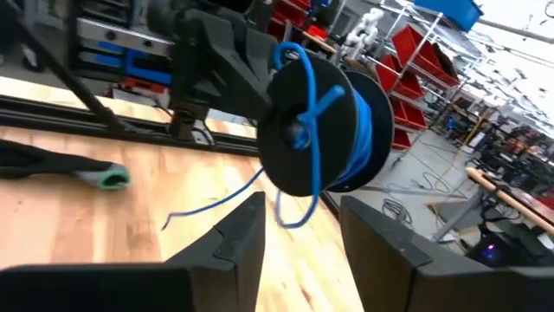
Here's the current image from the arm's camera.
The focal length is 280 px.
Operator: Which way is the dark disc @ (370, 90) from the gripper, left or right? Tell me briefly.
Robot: From the hand's current position, the dark disc @ (370, 90) is to the right.
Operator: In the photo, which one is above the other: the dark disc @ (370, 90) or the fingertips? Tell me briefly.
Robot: The dark disc @ (370, 90) appears above the fingertips in the photo.
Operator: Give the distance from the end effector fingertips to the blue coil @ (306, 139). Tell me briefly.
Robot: The straight-line distance between the gripper tips and the blue coil @ (306, 139) is 3.5 cm.
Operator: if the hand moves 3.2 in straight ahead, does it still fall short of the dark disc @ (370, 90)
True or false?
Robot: false
